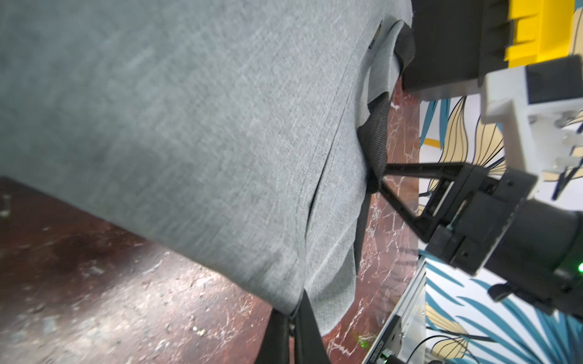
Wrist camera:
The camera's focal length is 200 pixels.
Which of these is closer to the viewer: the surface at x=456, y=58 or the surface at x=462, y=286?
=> surface at x=456, y=58
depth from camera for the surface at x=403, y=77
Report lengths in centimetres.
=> 36.4
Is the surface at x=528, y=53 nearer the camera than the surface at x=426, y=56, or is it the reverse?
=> surface at x=528, y=53
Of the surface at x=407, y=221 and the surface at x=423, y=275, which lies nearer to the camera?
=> surface at x=407, y=221
